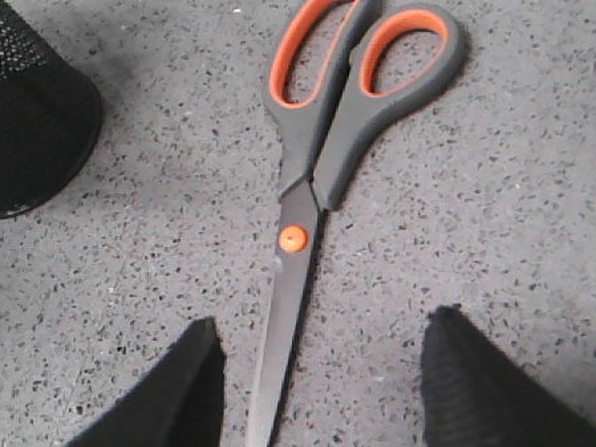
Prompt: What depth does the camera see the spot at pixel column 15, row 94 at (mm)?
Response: 250 mm

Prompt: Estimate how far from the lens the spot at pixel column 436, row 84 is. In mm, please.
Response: 240 mm

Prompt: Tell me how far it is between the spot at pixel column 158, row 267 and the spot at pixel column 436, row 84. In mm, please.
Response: 128 mm

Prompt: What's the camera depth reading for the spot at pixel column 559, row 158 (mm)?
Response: 222 mm

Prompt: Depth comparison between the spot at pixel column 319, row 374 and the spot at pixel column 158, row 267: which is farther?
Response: the spot at pixel column 158, row 267

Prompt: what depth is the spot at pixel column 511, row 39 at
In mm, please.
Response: 249 mm

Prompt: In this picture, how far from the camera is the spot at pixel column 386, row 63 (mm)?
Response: 263 mm

